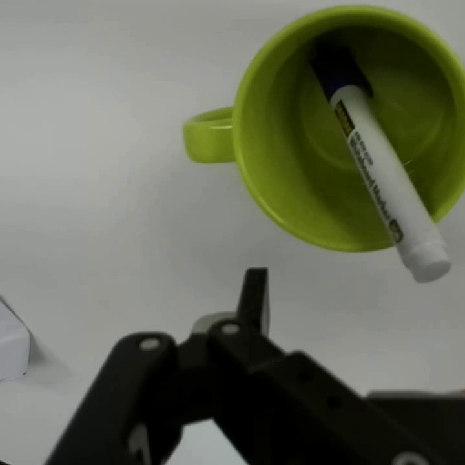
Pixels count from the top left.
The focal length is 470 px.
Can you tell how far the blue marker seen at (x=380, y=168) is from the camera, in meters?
0.169
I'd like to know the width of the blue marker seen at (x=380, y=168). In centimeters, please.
1.5
